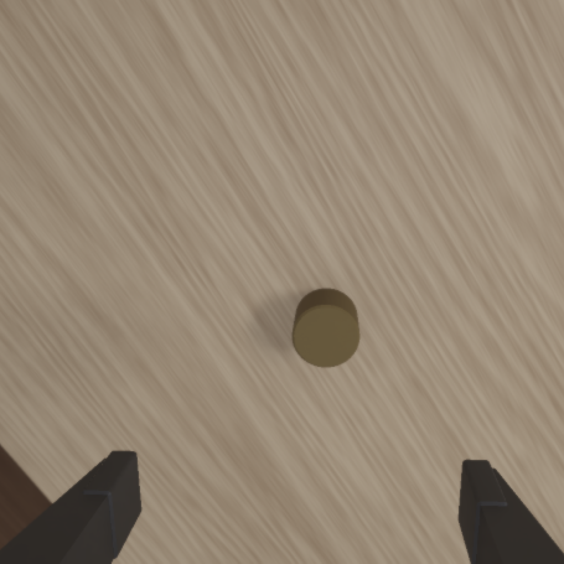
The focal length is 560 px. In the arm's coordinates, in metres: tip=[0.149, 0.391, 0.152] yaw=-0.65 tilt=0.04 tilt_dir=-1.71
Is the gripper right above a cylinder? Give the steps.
Cylinder: at (326, 327)
Going straight down, the gripper lands at: (313, 317)
Gap right in the picture ~ 0.006 m
Gap up in the picture ~ -0.004 m
Picture right, in the arm's axes = (cos(yaw), sin(yaw)) = (cos(-0.65), sin(-0.65)) = (0.796, -0.605)
Picture up, in the arm's axes = (-sin(yaw), cos(yaw)) = (0.605, 0.796)
Move = gap right * picture right + gap up * picture up = 0.006 * (0.796, -0.605) + (-0.004) * (0.605, 0.796) = (0.002, -0.007) m
New position = tip + move = (0.149, 0.391) + (0.002, -0.007) = (0.151, 0.384) m
Length of the move = sqrt(0.002**2 + (-0.007)**2) = 0.007 m
Lined up (within 0.02 m)? 0.007 < 0.02, so yes
